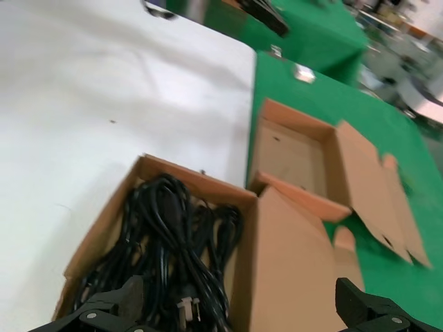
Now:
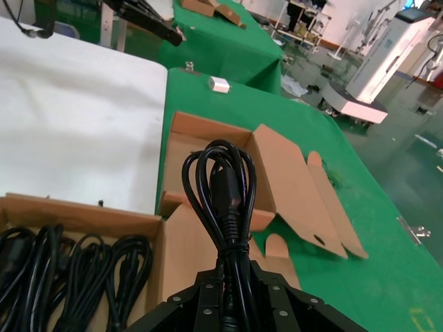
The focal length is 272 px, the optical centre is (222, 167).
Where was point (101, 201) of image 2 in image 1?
[203, 171]
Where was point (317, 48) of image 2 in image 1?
[403, 35]
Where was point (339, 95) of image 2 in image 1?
[418, 93]
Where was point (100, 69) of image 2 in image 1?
[198, 47]
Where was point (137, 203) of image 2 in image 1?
[230, 178]
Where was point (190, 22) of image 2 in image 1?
[279, 2]
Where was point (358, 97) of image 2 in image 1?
[439, 97]
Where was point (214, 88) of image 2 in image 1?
[300, 77]
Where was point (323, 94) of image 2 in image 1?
[399, 89]
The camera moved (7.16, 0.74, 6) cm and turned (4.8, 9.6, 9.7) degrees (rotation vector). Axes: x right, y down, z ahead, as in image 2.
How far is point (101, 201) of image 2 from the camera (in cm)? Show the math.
Same point in image 1: (203, 171)
Lens distortion: small
With the camera's turn undone = (203, 171) rotated by (-4.8, -9.6, -9.7) degrees = (159, 201)
Disparity in x = 159 - 101 = 58 px
Pixels from centre = 159 - 222 = -63 px
Depth = (focal length × move right - pixels from centre × move ahead) / disparity = (272 × 7.16 - (-63) × 6) / 58 = (1947.52 - (-378)) / 58 = 2325.52 / 58 = 40.1 cm
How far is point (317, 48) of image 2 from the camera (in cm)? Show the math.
Same point in image 1: (403, 35)
Lens distortion: small
With the camera's turn undone = (403, 35) rotated by (-4.8, -9.6, -9.7) degrees = (319, 50)
Disparity in x = 319 - 317 = 2 px, too small to triangulate
Depth by eye ≈ 610.2 cm
